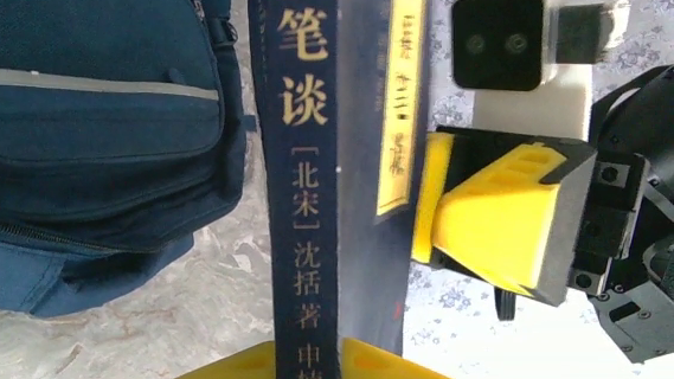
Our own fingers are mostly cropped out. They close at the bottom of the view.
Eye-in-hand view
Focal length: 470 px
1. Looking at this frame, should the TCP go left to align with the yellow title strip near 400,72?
No
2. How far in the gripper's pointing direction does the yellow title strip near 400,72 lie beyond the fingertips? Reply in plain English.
Projected onto the approach axis, the distance from the fingertips to the yellow title strip near 400,72 comes to 6.9 cm.
